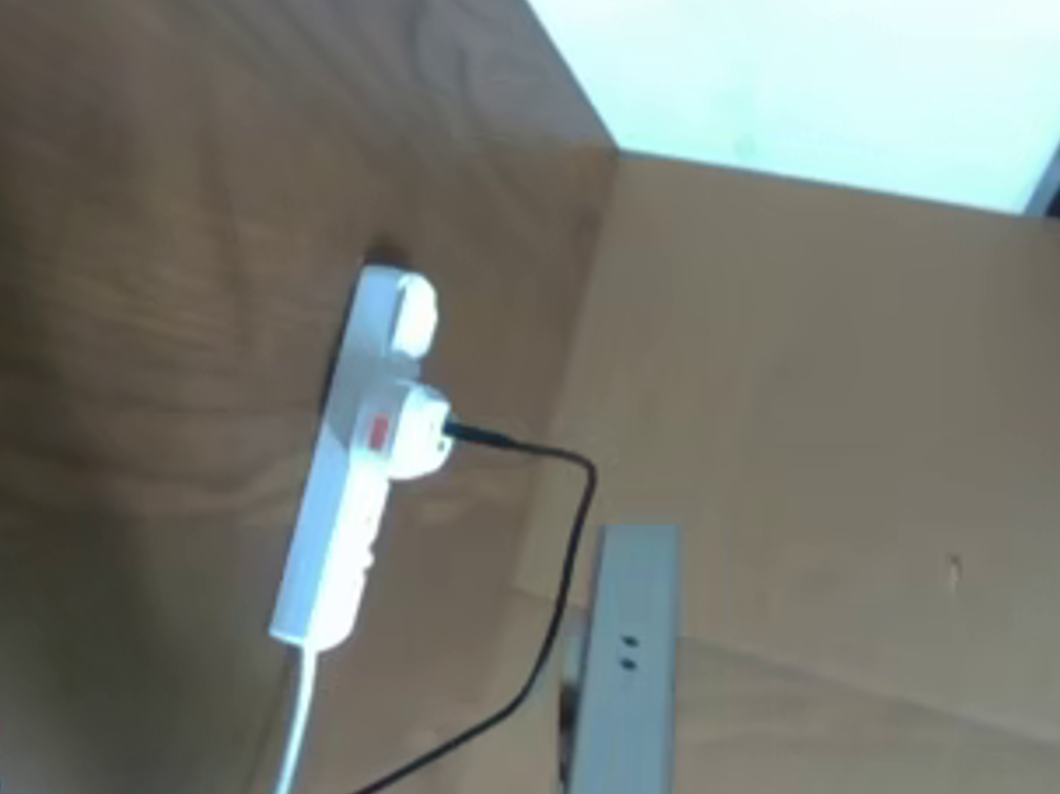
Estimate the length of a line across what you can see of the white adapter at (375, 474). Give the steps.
Actual size ≈ 20.9 cm
Edge pixels: (334, 644), (423, 277)
Size in pixels = √((423 - 334)² + (644 - 277)²) = 378 px
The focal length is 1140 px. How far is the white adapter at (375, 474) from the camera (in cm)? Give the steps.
Distance = focal length × actual size / size in pixels = 1140 × 20.9 / 378 = 63.0 cm
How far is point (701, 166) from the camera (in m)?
1.045
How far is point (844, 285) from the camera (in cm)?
99.0
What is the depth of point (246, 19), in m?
0.469
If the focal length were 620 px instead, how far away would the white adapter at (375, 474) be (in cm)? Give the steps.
Distance = focal length × actual size / size in pixels = 620 × 20.9 / 378 = 34.3 cm
